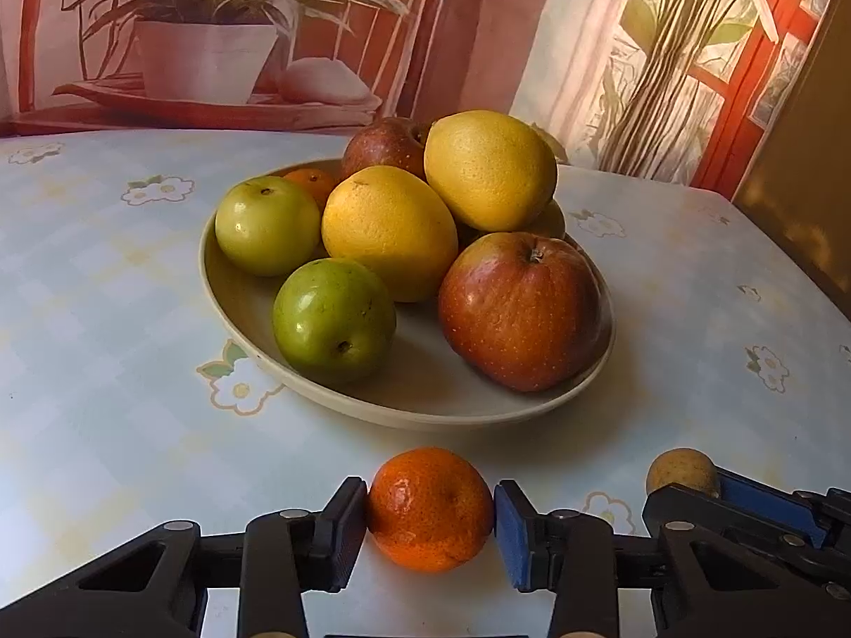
Set the gripper width for the tangerine near 428,501: how wide is it (inches)? Answer: 1.4 in
How far apart are the large yellow citrus fruit near 490,167 and the tangerine near 428,501 in real space, point to point (inches)? Answer: Somewhere around 5.6 in.
Quick one: the beige plate near 424,389 or the tangerine near 428,501, which is farther out from the camera? Answer: The beige plate is the more distant one.
